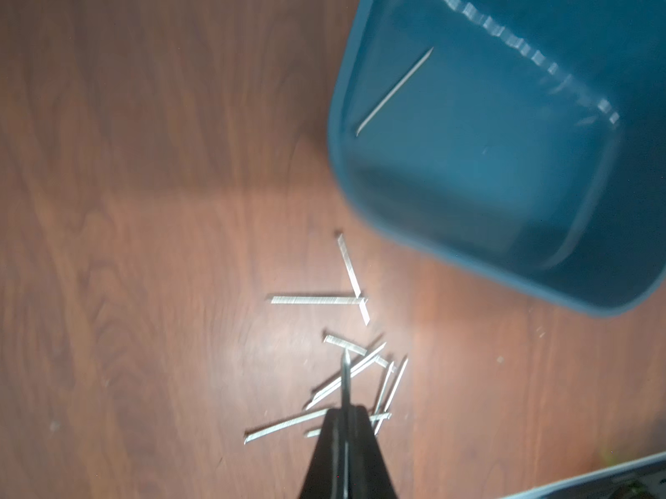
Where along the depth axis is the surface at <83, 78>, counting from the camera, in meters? It's roughly 0.170 m from the lens.
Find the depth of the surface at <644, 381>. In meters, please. It's about 0.282 m away.
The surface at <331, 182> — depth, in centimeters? 20.0 cm from the camera.
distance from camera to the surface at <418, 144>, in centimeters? That's 19.9 cm.
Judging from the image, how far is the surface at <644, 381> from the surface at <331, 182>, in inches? My estimate is 15.5 in.
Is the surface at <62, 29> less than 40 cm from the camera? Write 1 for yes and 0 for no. 1
